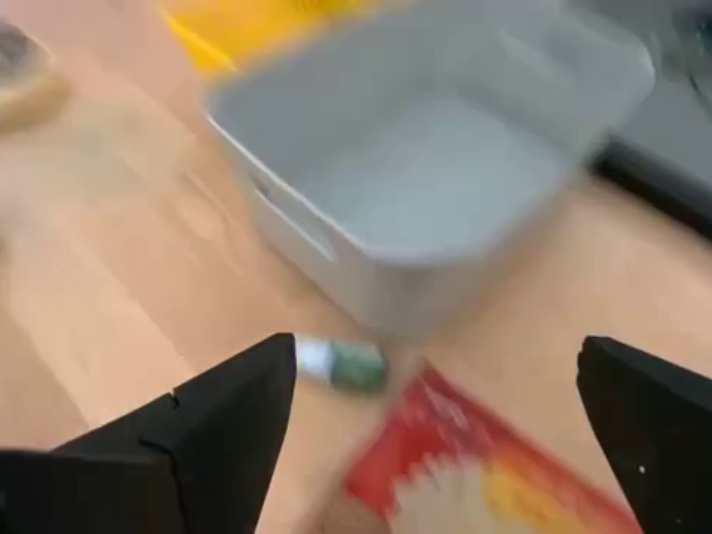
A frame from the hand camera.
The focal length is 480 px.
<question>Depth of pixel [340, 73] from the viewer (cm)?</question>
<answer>26.7 centimetres, roughly.</answer>
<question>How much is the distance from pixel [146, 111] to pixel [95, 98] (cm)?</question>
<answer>About 4.0 centimetres apart.</answer>
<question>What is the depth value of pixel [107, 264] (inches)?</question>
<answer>Around 10.3 inches.</answer>
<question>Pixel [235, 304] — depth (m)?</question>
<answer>About 0.247 metres from the camera.</answer>
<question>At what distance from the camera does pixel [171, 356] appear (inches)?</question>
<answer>I'd estimate 9.1 inches.</answer>
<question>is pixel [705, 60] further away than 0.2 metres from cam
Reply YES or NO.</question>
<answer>YES</answer>
